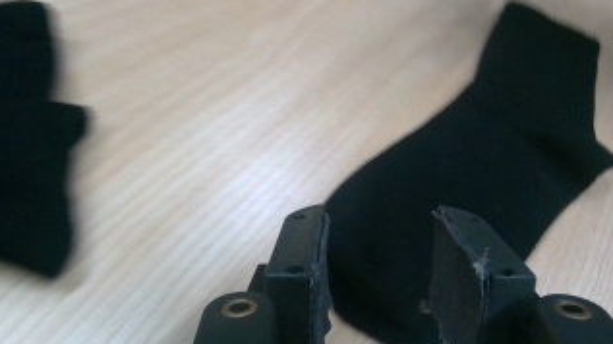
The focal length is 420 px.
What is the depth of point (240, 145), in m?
0.187
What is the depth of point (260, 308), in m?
0.072
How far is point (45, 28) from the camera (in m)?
0.179
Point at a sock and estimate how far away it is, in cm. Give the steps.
Pixel: (505, 155)
Edges: (416, 130), (536, 242)
Size in the image = sqrt((536 - 416)**2 + (242 - 130)**2) = 164 px
Real size ~ 7.9 cm
Depth = focal length * real size / size in the image = 420 * 7.9 / 164 = 20.2 cm
